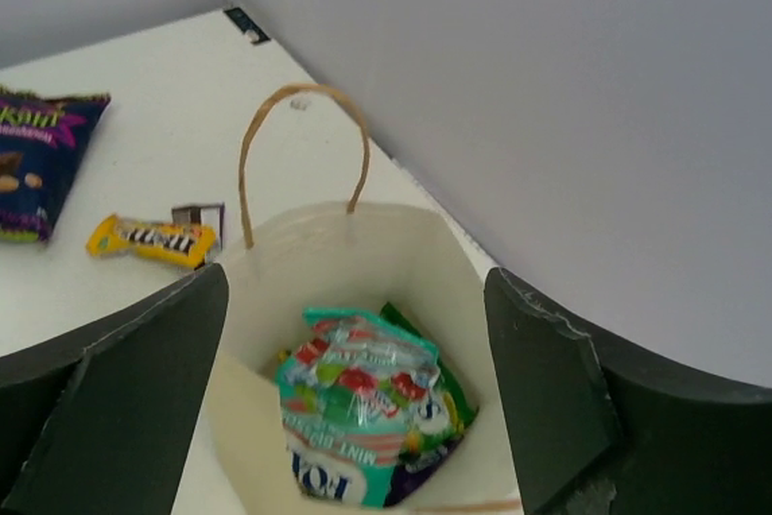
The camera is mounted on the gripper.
Query: Robot, how far forward along the tool axis is the teal packet at <355, 384> from your fingertips? Use millimetres. Tell me briefly.
Result: About 80 millimetres, forward only.
Query: In the left-right direction, how far is the teal packet at <355, 384> from the fingers? Use millimetres. Tell me briefly.
Result: It's 12 millimetres left.
